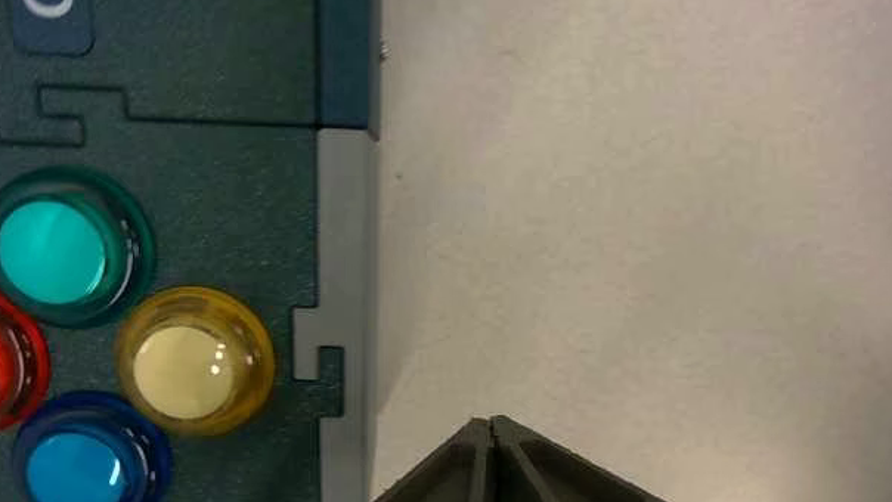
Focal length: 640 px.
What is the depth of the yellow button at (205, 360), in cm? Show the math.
Physical size ≈ 3.2 cm
Opposite edges: (117, 360), (273, 360)
Size in the image = 273 − 117 = 156 px
Distance = focal length × physical size ÷ size in the image = 640 × 3.2 ÷ 156 = 13.1 cm
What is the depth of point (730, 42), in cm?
21.2
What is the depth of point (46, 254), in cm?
12.3
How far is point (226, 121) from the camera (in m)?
0.127
